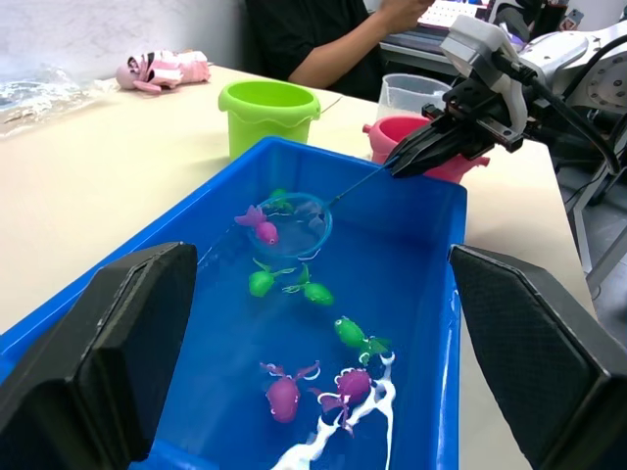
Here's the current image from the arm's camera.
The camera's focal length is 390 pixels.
Not the pixel distance, the real one: how far is point [275, 281] from point [526, 70]? No need to be exact.
24 cm

Not the pixel distance, the real one: how far is point [53, 313] from point [268, 404]? No need to be exact.
12 cm

Not the pixel distance, the real one: how far is point [516, 73] from point [279, 247]? No need to be exact.
22 cm

Report the depth value at point [526, 70]. No need to be exact.
27 cm

Point [279, 247] is how far from the camera? No need to be exact.
33 cm

Is point [268, 404] nearer the camera than point [137, 102], or is it the reverse?
Point [268, 404]

Guess how far point [53, 313] is from the lens. No need to be exact.
19 cm

Is it more than 12 cm from the camera to point [516, 73]? True or false?
True

